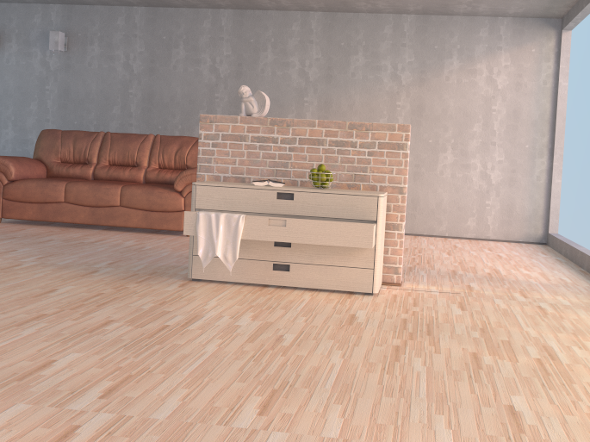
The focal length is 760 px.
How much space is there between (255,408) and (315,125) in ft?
9.37

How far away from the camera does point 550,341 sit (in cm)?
361

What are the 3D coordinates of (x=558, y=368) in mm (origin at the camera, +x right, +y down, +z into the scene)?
(1078, 602, 3128)

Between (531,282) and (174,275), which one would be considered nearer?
(174,275)

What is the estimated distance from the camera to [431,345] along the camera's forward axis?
3402 millimetres

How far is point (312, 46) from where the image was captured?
8.62 metres

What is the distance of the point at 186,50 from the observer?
29.1ft

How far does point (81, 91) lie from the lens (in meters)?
9.13

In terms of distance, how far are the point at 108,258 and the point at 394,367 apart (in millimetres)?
3107

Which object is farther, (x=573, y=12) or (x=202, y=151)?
(x=573, y=12)

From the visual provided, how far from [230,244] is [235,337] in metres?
1.17

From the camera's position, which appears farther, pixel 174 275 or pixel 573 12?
pixel 573 12

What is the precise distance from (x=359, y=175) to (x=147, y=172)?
348 cm

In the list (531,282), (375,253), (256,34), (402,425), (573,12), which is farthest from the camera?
(256,34)

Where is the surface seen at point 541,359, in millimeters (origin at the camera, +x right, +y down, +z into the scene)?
(1049, 590, 3256)

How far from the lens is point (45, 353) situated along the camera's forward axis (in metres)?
2.96

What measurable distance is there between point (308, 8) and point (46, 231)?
371 cm

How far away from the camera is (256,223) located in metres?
4.44

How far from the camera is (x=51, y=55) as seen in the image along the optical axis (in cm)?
916

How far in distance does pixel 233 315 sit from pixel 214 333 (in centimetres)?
39

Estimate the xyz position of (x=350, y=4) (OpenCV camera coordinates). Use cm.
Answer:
(60, -232, 807)

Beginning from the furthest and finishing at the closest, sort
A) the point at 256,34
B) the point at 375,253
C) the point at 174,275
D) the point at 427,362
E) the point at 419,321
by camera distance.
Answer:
the point at 256,34 → the point at 174,275 → the point at 375,253 → the point at 419,321 → the point at 427,362

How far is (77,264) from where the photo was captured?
5.22m
